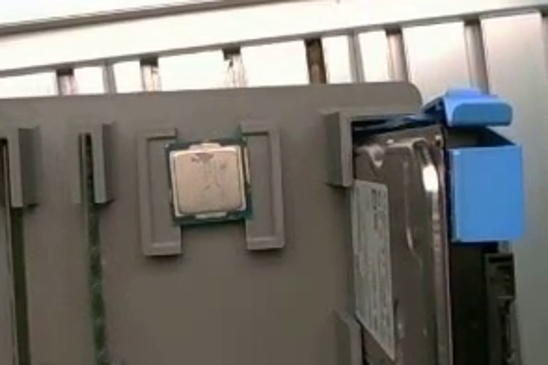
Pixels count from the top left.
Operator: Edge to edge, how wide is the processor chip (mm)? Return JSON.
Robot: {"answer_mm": 34}
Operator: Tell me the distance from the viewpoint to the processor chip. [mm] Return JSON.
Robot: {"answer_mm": 335}
